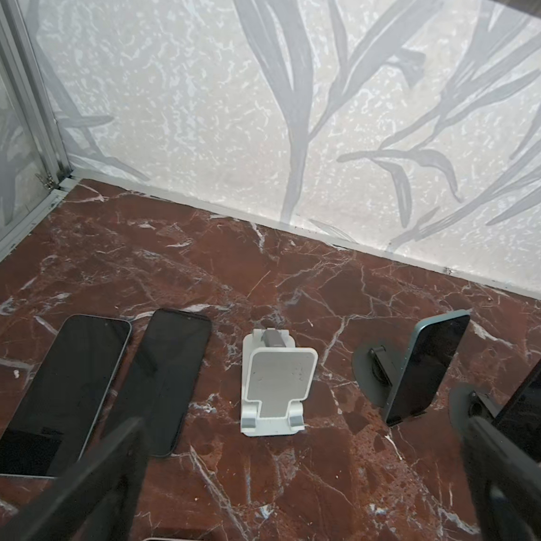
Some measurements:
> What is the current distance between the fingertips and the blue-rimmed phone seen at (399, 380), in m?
Approximately 0.270 meters.
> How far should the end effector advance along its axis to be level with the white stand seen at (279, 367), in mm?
Approximately 167 millimeters.
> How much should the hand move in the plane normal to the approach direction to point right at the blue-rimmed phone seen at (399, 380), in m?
0.102 meters right, 0.171 meters down.
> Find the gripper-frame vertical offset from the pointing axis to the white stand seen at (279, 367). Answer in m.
0.137 meters down.
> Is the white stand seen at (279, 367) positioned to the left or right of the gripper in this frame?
Left.
